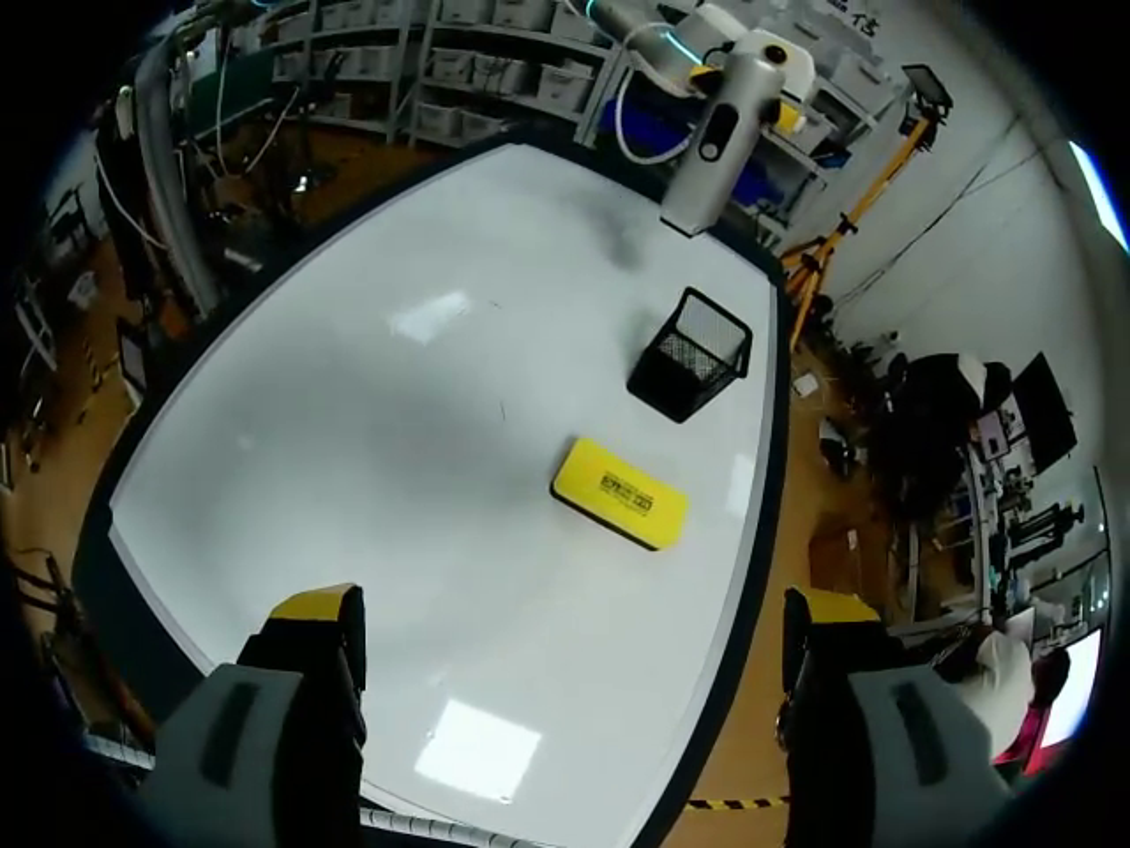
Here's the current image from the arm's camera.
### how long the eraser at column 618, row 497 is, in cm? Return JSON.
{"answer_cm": 11.2}

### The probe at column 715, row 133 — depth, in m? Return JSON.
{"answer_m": 0.209}

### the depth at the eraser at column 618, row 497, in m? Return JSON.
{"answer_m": 0.285}

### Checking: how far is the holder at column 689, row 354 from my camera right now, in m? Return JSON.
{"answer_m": 0.302}

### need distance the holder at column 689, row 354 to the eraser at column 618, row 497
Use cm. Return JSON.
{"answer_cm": 13.4}

